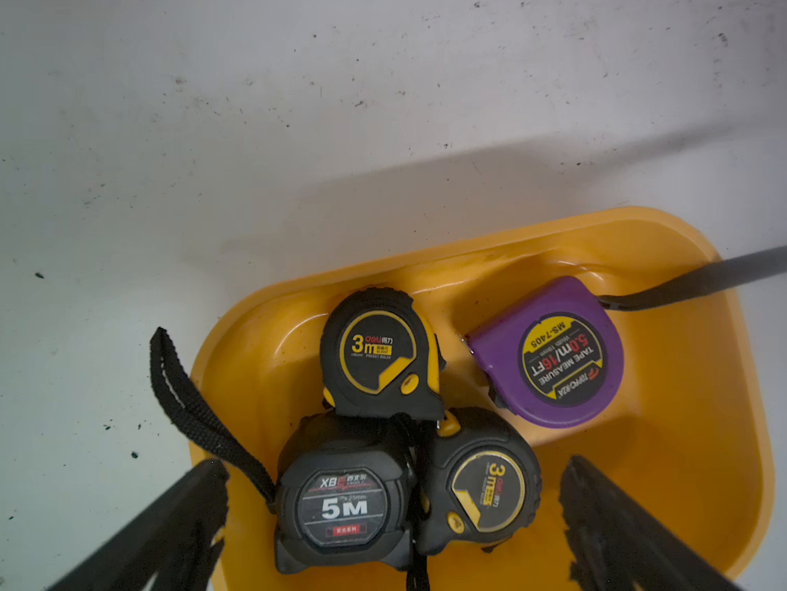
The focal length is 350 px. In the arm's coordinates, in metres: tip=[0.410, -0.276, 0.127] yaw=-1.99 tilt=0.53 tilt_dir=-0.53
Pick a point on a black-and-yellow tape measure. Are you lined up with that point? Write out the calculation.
Black-and-yellow tape measure: pixel (381, 356)
Where the gripper would land: (384, 399)
Error right in the picture ≈ -0.001 m
Error up in the picture ≈ 0.019 m
Picture right, in the arm's axes = (cos(yaw), sin(yaw)) = (cos(-1.99), sin(-1.99)) = (-0.407, -0.913)
Picture up, in the arm's axes = (-sin(yaw), cos(yaw)) = (0.913, -0.407)
Move = error right × picture right + error up × picture up = -0.001 × (-0.407, -0.913) + 0.019 × (0.913, -0.407) = (0.018, -0.007) m
Goal = tip + move = (0.410, -0.276) + (0.018, -0.007) = (0.428, -0.283) m
Length of the move = √(0.018² + (-0.007)²) = 0.019 m
Lined up (within 0.02 m)? 0.019 < 0.02, so yes
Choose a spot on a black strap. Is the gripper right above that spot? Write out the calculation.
Black strap: pixel (716, 277)
Where the gripper would land: (384, 399)
Error right in the picture ≈ 0.144 m
Error up in the picture ≈ 0.054 m
Picture right, in the arm's axes = (cos(yaw), sin(yaw)) = (cos(-1.99), sin(-1.99)) = (-0.407, -0.913)
Picture up, in the arm's axes = (-sin(yaw), cos(yaw)) = (0.913, -0.407)
Move = error right × picture right + error up × picture up = 0.144 × (-0.407, -0.913) + 0.054 × (0.913, -0.407) = (-0.009, -0.153) m
Goal = tip + move = (0.410, -0.276) + (-0.009, -0.153) = (0.401, -0.429) m
Length of the move = √((-0.009)² + (-0.153)²) = 0.153 m
Lined up (within 0.02 m)? 0.153 ≥ 0.02, so no
